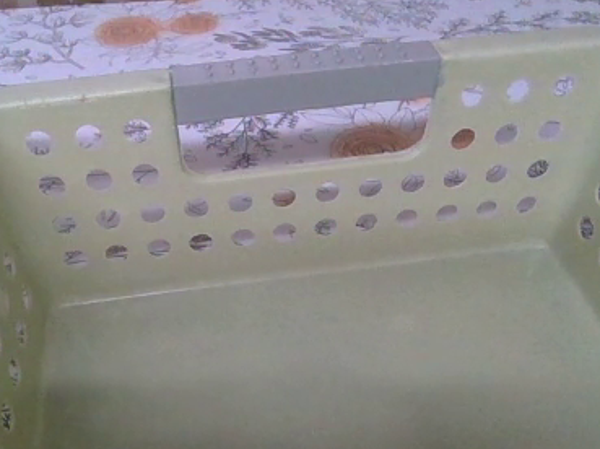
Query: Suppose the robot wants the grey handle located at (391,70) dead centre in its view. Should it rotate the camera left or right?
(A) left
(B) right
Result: B
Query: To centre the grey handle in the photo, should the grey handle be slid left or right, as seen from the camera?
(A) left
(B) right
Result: A
